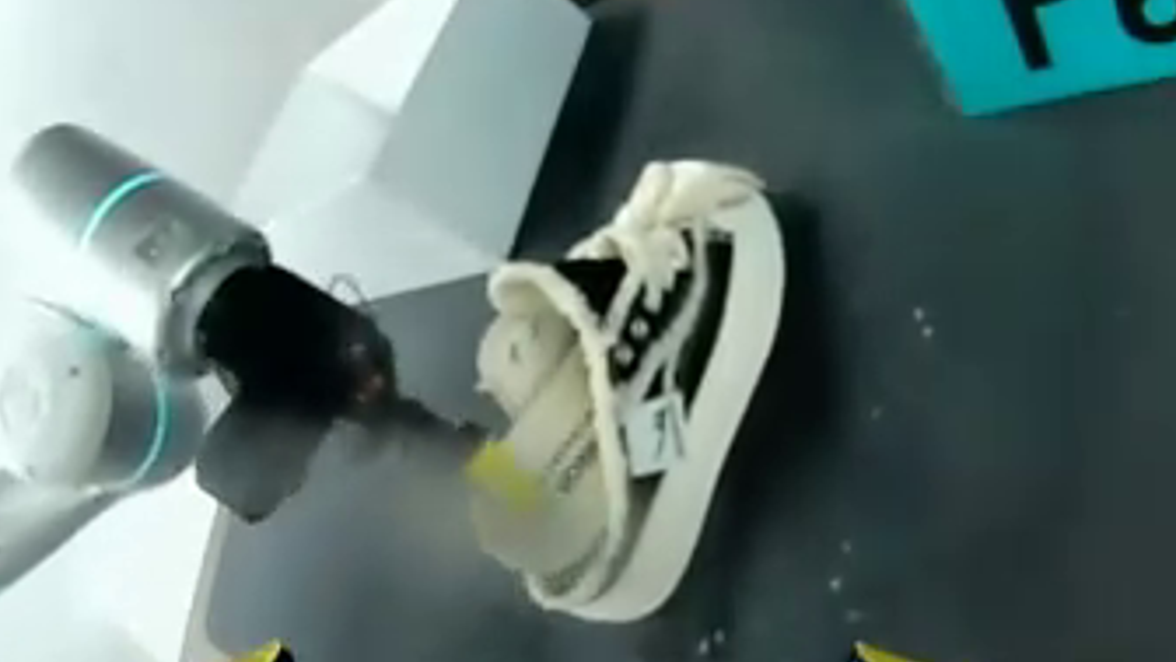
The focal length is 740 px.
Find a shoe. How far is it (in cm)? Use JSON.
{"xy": [621, 359], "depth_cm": 33.5}
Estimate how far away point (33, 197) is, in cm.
33.4
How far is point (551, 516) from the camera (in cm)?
34.9
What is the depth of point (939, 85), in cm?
36.5
